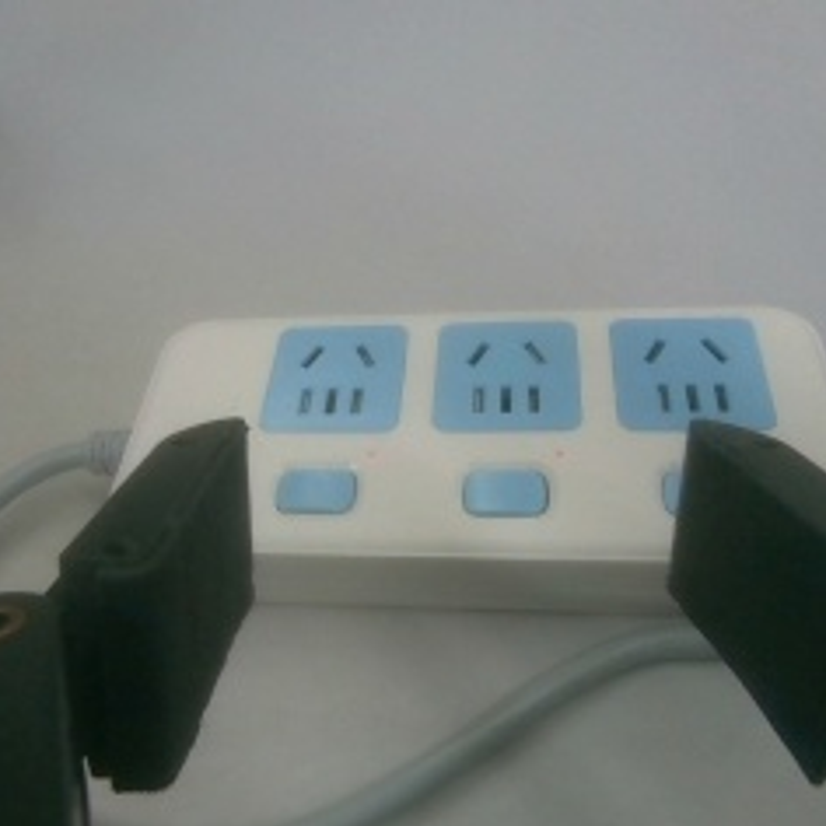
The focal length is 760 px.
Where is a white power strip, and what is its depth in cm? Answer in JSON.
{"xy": [467, 439], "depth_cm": 17.2}
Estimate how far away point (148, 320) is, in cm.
25.3
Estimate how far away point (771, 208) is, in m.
0.249
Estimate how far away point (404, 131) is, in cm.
29.8
